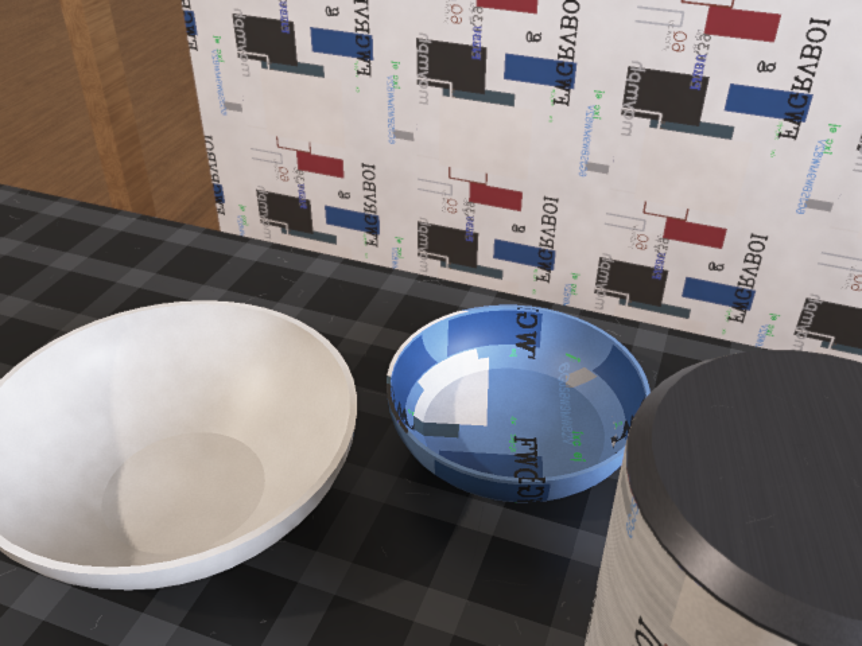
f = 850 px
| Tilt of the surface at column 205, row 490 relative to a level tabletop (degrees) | 0 deg |
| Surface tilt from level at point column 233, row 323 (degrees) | 70 deg |
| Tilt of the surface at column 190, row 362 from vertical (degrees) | 44 deg |
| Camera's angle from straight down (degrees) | 52 deg |
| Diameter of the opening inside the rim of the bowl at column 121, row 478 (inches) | 4.6in |
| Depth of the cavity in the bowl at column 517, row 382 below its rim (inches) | 0.8in |
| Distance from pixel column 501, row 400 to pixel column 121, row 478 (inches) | 5.4in |
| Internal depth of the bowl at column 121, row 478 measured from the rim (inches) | 1.4in |
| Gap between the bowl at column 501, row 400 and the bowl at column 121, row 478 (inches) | 0.5in |
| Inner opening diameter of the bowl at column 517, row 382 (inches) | 3.5in |
